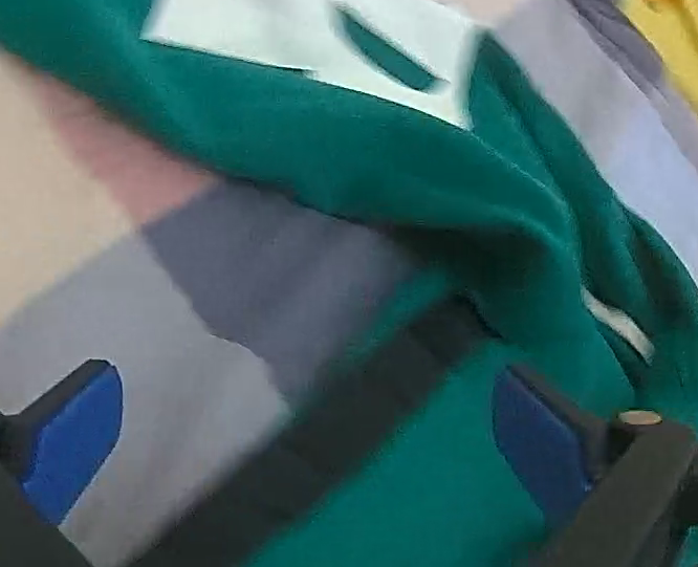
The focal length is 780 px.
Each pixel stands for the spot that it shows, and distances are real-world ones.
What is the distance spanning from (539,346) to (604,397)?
54mm

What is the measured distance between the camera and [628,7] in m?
0.909

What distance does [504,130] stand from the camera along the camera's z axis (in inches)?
18.05

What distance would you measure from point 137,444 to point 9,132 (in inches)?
5.68

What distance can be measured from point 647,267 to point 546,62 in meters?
0.305

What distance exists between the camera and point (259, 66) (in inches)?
15.29

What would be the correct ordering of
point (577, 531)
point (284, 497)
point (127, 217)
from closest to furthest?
point (577, 531) → point (284, 497) → point (127, 217)

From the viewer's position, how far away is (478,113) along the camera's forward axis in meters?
0.463

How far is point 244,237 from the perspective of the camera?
0.364m

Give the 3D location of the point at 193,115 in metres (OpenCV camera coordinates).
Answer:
(-0.072, -0.077, 0.355)

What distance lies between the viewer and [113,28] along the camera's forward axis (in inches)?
13.08

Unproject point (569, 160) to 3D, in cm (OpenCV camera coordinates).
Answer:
(13.8, -7.4, 47.4)

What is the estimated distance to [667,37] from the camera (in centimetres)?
92.0

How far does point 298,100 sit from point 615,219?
0.228 meters

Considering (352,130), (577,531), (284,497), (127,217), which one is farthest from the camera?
(352,130)

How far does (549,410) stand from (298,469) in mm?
188

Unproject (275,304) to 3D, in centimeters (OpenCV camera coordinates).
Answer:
(-3.3, 0.9, 35.2)

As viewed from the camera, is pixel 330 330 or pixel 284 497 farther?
pixel 330 330

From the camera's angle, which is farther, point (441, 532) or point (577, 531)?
point (441, 532)

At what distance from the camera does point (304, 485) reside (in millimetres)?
291

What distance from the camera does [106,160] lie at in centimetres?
33.7

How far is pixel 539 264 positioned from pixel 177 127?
185 mm

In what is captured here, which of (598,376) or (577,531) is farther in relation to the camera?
(598,376)
